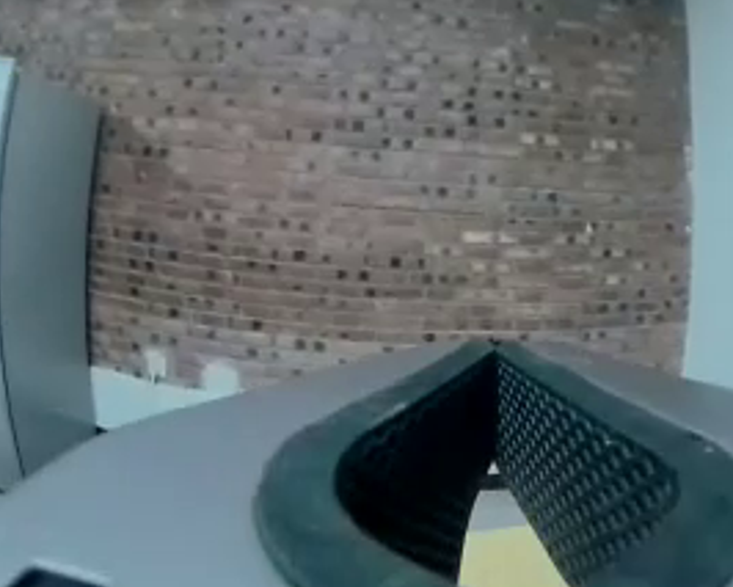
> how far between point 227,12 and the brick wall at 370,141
0.83 m
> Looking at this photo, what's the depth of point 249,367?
1.79 m
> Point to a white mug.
white mug not found
